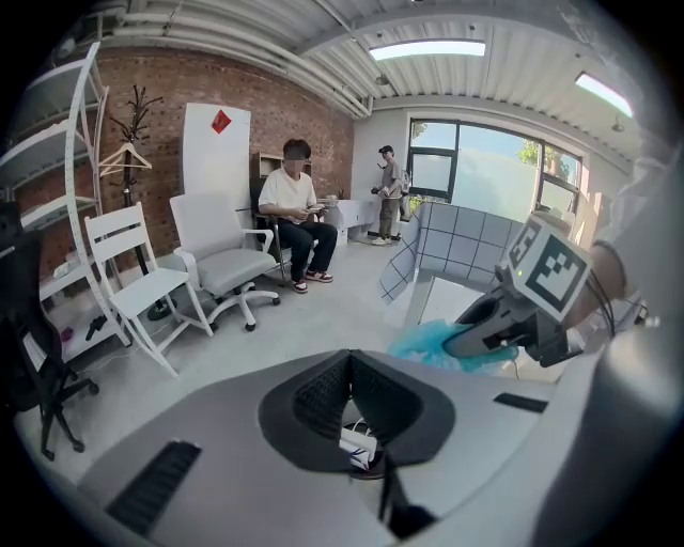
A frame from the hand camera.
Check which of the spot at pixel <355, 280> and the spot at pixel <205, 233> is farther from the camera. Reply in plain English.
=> Looks like the spot at pixel <355, 280>.
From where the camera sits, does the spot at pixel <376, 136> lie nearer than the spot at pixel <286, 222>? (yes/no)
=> No.
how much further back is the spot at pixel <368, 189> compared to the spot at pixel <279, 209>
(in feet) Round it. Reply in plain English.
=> My estimate is 7 ft.
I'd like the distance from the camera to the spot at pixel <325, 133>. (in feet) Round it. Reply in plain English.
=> The camera is 7 ft from the spot at pixel <325, 133>.
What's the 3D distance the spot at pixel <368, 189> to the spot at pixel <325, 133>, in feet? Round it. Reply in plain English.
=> About 5 ft apart.
